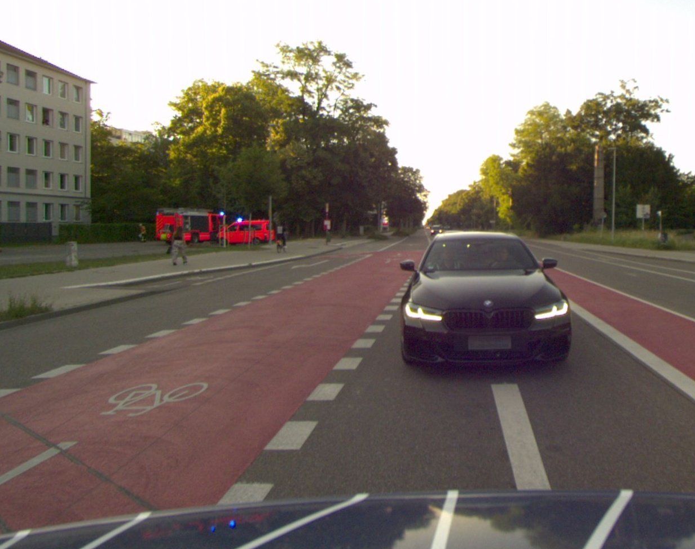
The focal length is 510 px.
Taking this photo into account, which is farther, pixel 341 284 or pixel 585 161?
pixel 585 161

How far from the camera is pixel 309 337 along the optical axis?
8231mm

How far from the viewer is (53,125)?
5906 cm

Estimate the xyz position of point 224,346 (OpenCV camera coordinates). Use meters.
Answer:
(-1.66, 1.01, 8.09)

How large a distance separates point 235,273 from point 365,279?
261 inches

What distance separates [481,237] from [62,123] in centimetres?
4680

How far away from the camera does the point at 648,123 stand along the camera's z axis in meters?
57.0

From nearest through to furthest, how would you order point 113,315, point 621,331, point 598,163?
point 621,331 < point 113,315 < point 598,163

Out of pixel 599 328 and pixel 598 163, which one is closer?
pixel 599 328

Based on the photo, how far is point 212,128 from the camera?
2454 inches

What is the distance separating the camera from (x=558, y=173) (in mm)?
61395

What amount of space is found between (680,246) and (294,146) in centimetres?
3617

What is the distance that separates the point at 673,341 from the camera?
6682mm

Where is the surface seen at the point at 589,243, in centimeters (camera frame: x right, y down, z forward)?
(2217, -272, 4316)

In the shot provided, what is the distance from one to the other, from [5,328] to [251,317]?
3.91m

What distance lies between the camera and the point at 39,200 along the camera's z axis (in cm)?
5812

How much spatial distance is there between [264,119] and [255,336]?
57.2 m

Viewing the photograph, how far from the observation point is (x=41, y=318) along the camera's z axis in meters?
11.0

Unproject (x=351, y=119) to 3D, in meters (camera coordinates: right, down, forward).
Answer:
(0.93, -17.52, 57.78)

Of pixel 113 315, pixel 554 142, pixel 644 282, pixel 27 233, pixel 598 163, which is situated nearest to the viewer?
pixel 113 315

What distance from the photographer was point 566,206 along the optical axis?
194ft

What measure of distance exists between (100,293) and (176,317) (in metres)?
4.77

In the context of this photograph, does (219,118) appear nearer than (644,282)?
No
